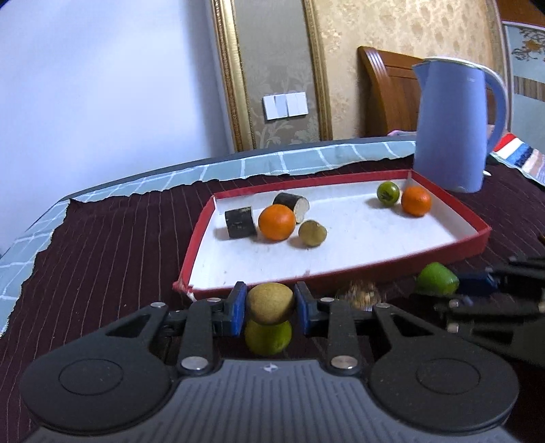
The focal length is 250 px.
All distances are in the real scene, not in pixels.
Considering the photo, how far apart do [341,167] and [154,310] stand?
1.434 feet

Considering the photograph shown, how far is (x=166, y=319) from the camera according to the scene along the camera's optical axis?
0.089 meters

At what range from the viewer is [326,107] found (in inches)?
36.97

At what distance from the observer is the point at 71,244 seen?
0.365 m

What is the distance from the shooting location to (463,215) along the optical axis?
25.1 centimetres

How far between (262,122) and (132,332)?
0.904 meters

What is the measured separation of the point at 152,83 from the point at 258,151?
0.523 m

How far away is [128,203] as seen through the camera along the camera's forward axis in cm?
47.6

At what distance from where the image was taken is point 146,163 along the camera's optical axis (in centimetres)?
87.6

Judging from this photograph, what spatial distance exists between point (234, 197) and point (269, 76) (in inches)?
26.70

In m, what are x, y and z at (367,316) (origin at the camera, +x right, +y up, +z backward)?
(0.039, -0.036, -0.093)

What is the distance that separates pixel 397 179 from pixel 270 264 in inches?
10.02

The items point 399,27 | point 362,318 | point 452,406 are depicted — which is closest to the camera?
point 452,406

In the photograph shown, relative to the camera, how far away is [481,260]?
0.212 metres

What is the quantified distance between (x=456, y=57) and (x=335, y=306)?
2.106 metres

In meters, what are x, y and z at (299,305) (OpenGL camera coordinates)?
(0.015, -0.039, -0.122)

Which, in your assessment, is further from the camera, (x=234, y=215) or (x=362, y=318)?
(x=234, y=215)

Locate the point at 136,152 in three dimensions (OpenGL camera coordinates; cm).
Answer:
(-50.5, 28.0, -84.1)

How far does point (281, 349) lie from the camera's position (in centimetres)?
17.0

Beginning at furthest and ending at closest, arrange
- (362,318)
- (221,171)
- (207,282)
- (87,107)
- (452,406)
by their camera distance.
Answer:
(87,107), (221,171), (207,282), (362,318), (452,406)

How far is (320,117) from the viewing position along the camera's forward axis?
952 mm

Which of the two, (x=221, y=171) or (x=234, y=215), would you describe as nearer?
(x=234, y=215)

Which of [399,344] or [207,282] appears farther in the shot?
[207,282]
